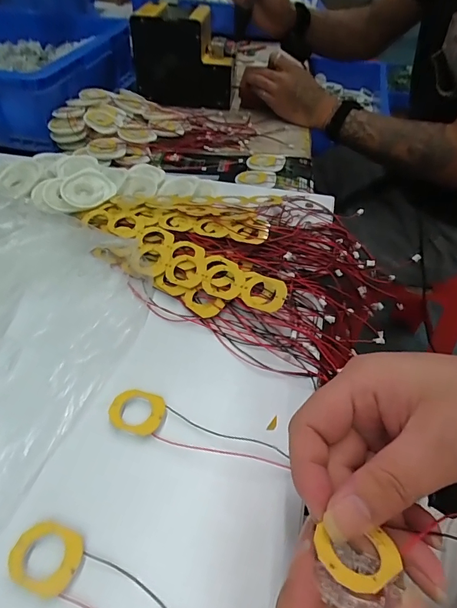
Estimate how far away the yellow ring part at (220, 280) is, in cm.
36.0
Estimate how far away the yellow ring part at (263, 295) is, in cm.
34.6
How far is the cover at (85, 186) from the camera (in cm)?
44.7
